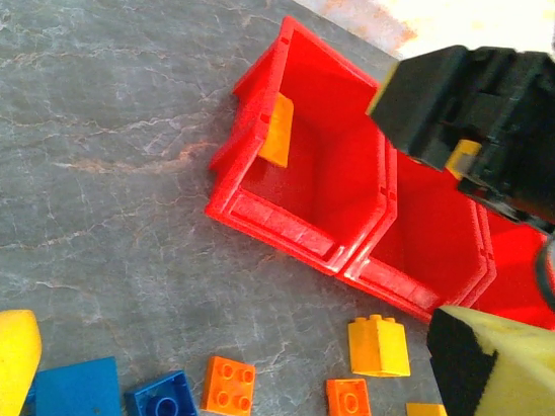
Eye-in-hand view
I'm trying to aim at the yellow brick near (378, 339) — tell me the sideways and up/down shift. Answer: You point straight at the yellow brick near (378, 339) after moving 4.5in right and 6.8in down.
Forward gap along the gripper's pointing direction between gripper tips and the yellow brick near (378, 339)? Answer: Along the gripper's pointing direction, the yellow brick near (378, 339) lies ahead of the fingertips by 6.1in.
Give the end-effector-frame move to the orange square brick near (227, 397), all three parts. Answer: The three-part move needed to put the fingertips on the orange square brick near (227, 397) is 0.1in left, 6.2in down and 3.7in forward.
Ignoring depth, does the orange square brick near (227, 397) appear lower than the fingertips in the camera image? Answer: Yes.
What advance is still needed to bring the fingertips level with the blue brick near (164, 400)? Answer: The fingertips would draw even with the blue brick near (164, 400) after a forward move of 3.0in.
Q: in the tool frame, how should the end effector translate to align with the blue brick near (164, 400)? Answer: You point straight at the blue brick near (164, 400) after moving 1.5in left and 5.4in down.
